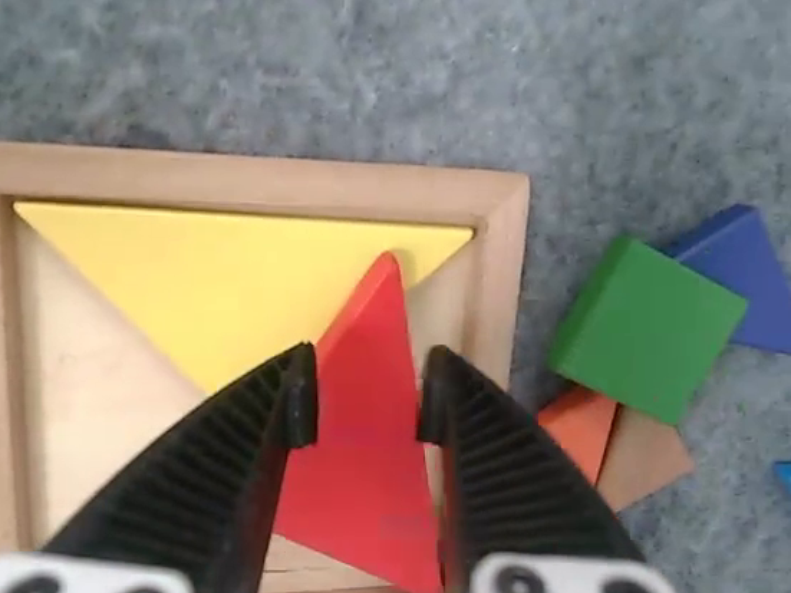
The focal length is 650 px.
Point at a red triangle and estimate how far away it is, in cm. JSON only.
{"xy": [369, 496], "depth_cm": 15.0}
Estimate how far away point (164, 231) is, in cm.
13.8
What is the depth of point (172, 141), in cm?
14.3
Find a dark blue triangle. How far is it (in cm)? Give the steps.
Pixel: (742, 272)
Edges: (705, 220), (771, 352)
Apparent size = sqrt((771 - 705)^2 + (352 - 220)^2) = 148 px
Actual size: about 4.0 cm
Depth = focal length * actual size / apparent size = 650 * 4.0 / 148 = 17.6 cm
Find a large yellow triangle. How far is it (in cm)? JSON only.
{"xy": [227, 272], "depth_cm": 14.2}
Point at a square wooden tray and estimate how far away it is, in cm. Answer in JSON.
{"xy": [241, 177], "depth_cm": 13.9}
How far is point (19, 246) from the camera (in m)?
0.141
